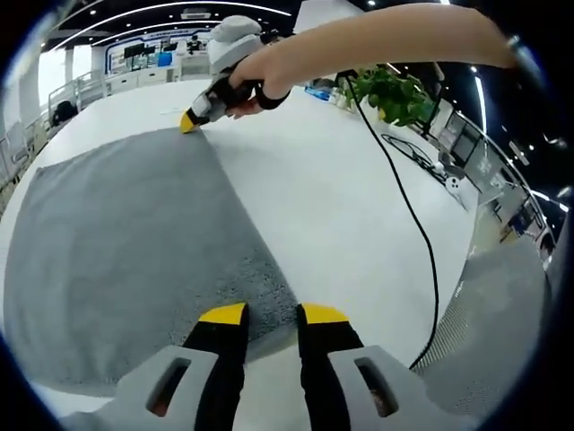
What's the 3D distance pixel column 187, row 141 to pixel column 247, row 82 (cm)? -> 13.2 centimeters.
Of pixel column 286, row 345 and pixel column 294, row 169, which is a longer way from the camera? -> Pixel column 294, row 169.
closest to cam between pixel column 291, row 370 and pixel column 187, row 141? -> Pixel column 291, row 370.
